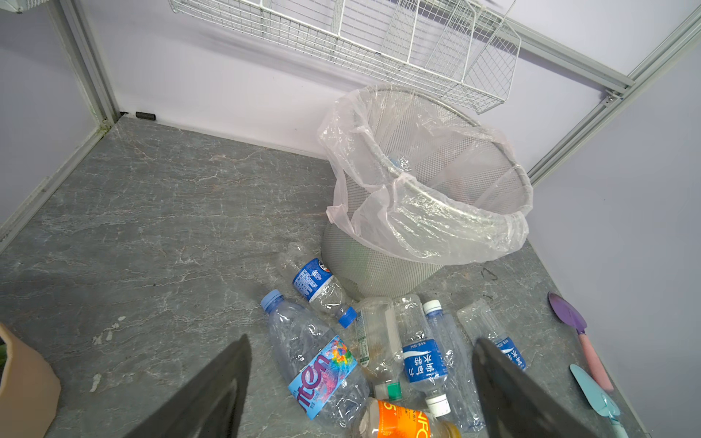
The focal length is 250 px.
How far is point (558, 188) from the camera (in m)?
0.777
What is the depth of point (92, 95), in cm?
50.5
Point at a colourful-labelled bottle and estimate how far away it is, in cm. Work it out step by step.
Location: (303, 269)
Edges: (286, 251), (351, 323)
Size in the image = sqrt((351 - 286)^2 + (323 - 251)^2) = 97 px
Physical size: about 15.8 cm
Depth = focal length * physical size / size in the image = 250 * 15.8 / 97 = 40.7 cm
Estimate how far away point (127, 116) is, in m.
0.554
